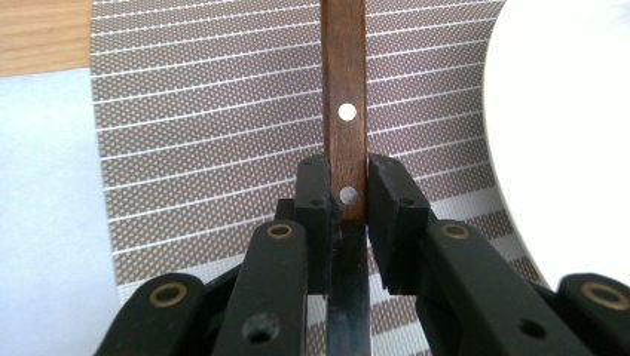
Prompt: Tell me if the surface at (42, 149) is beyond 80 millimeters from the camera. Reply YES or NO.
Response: YES

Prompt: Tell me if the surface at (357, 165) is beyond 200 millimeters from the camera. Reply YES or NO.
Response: NO

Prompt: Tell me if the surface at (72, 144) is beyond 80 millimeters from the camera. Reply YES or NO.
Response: YES

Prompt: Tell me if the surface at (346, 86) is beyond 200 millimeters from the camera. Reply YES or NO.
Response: NO

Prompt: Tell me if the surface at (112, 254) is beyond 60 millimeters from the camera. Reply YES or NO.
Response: YES

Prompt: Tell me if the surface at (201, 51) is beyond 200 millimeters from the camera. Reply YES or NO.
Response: NO

